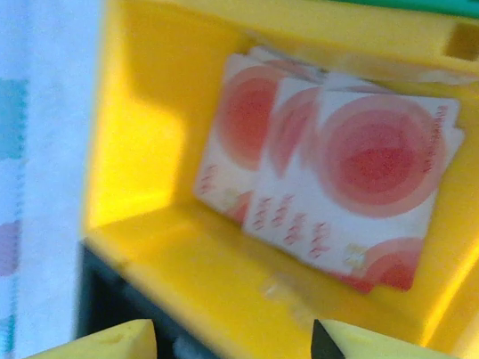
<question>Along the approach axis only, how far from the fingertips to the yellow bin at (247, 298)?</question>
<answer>It's 0.048 m.</answer>
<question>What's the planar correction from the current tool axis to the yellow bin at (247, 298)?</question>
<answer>The gripper should go 0.006 m right and 0.028 m down.</answer>
